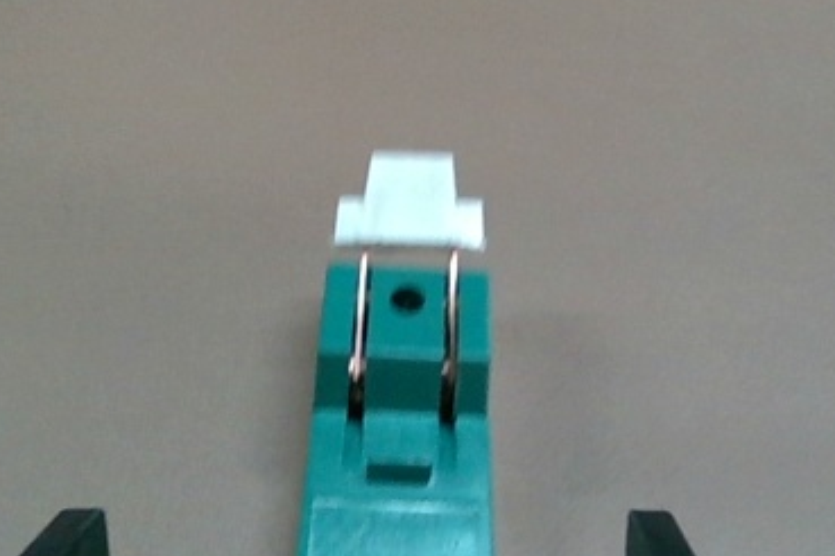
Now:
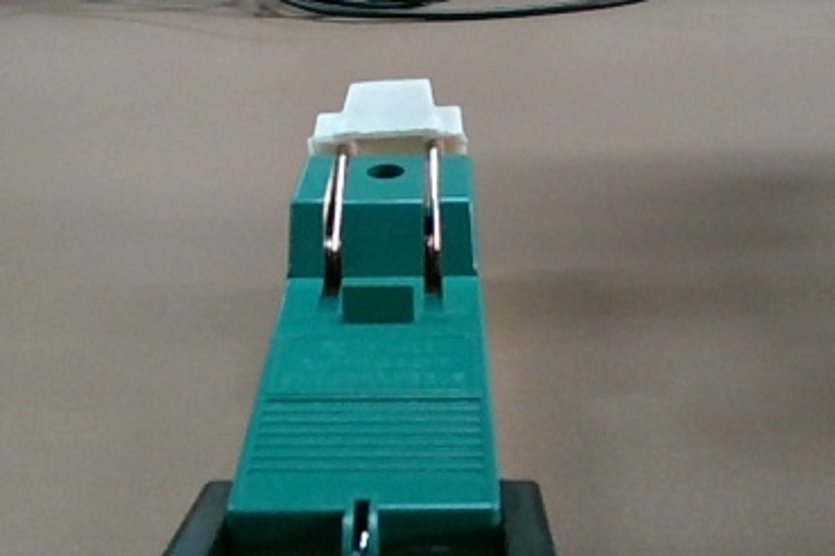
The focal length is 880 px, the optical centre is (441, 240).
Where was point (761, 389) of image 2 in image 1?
[710, 492]
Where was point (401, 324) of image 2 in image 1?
[418, 488]
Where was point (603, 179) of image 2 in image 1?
[600, 169]
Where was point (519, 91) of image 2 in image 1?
[525, 1]
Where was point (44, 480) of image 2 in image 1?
out of view
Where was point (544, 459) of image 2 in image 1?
out of view
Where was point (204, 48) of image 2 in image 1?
out of view
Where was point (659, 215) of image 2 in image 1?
[649, 233]
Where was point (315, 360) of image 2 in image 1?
[340, 532]
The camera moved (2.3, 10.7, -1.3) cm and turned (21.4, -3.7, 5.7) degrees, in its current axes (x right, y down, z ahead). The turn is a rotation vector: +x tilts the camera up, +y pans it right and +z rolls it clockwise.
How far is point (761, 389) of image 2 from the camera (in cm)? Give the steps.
In image 1: (710, 492)
Lens distortion: small
With the camera's turn undone = (710, 492) rotated by (-21.4, 3.7, -5.7) degrees = (885, 884)
Disparity in y = 884 - 389 = 495 px
Pixels from centre = 884 - 240 = 644 px
Depth = (focal length * move down - pixels from centre * move ahead) / disparity = (880 * 10.7 - 644 * (-1.3)) / 495 = (9416 - (-837.2)) / 495 = 10253.2 / 495 = 20.7 cm
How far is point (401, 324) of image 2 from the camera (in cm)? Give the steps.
In image 1: (418, 488)
Lens distortion: small
With the camera's turn undone = (418, 488) rotated by (-21.4, 3.7, -5.7) degrees = (525, 905)
Disparity in y = 905 - 324 = 581 px
Pixels from centre = 905 - 240 = 665 px
Depth = (focal length * move down - pixels from centre * move ahead) / disparity = (880 * 10.7 - 665 * (-1.3)) / 581 = (9416 - (-864.5)) / 581 = 10280.5 / 581 = 17.7 cm
